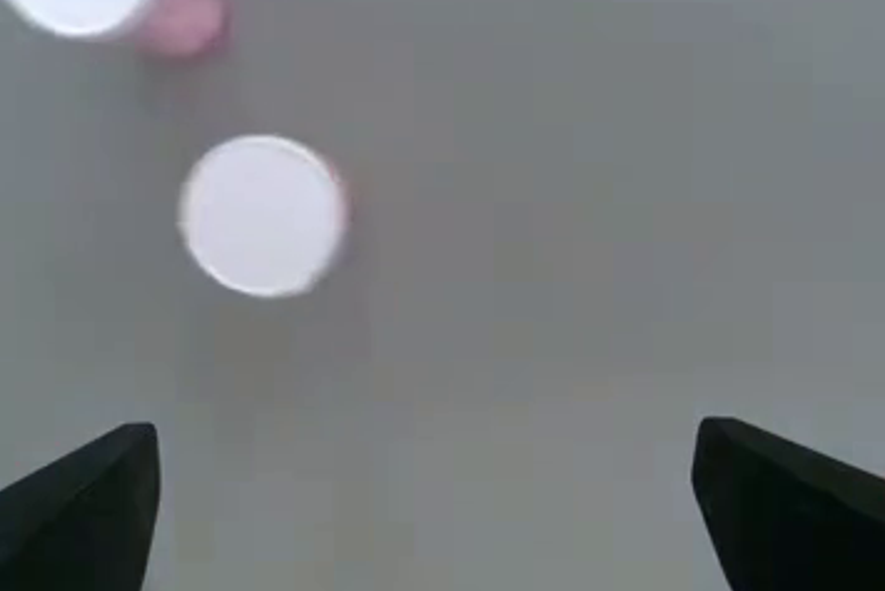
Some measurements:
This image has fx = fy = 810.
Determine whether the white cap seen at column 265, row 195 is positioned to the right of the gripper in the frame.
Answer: nope
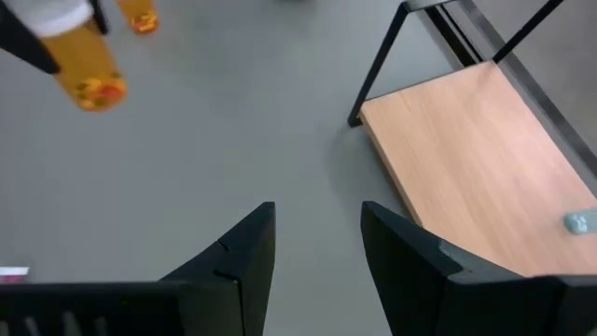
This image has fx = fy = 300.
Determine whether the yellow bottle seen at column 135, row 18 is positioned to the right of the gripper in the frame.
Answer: nope
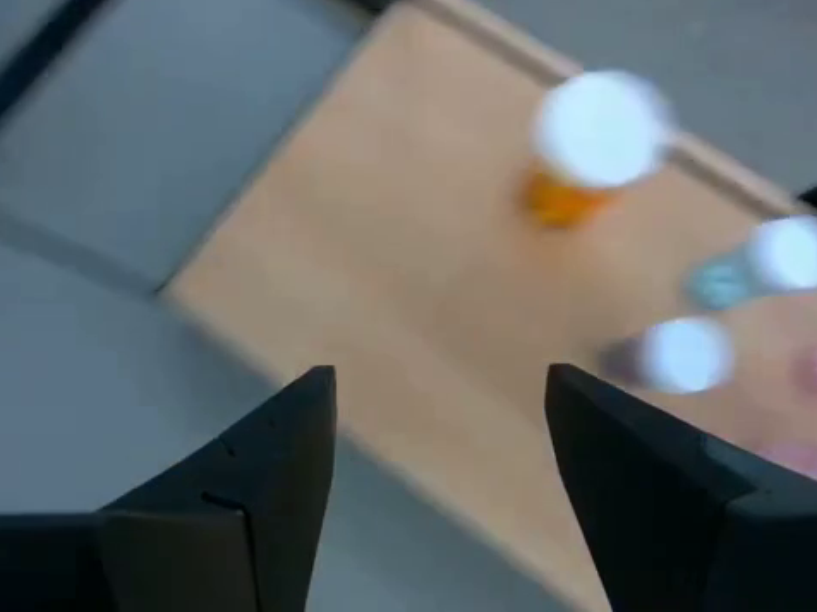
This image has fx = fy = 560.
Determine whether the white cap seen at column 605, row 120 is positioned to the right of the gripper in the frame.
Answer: yep
